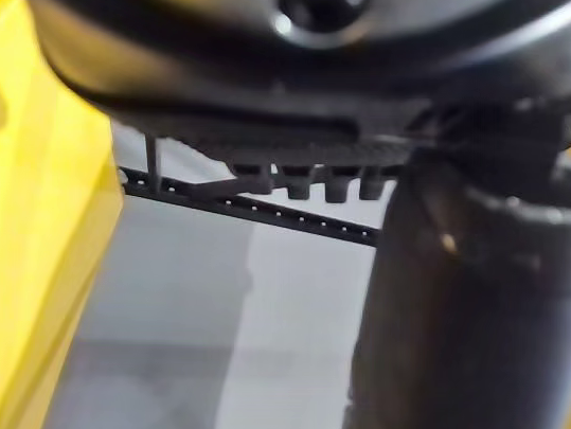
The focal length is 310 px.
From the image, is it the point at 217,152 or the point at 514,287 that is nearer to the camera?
the point at 514,287

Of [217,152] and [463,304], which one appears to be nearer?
[463,304]

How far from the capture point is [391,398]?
0.056m

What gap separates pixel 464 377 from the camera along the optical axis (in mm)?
46

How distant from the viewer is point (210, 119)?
0.189ft

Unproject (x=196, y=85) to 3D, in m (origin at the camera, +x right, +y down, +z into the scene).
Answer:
(-0.014, -0.020, 0.052)

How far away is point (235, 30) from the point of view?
4.8 cm

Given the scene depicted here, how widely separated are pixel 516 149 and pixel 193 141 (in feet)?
0.193

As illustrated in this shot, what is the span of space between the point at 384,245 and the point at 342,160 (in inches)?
0.93

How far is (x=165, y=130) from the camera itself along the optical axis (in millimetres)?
63

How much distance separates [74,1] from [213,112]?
0.022 m

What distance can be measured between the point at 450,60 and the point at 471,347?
0.140 ft

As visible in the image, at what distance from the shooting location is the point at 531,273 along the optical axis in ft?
0.136

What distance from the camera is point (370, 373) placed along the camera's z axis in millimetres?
62

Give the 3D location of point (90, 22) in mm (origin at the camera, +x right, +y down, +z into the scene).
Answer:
(-27, -27, 49)

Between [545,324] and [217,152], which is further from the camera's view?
[217,152]

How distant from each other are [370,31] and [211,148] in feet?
0.131

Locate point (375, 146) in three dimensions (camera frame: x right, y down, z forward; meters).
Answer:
(0.017, -0.013, 0.061)

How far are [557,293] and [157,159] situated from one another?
61.8 cm

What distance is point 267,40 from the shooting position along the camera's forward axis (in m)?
0.048

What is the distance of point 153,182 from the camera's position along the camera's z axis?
630 mm
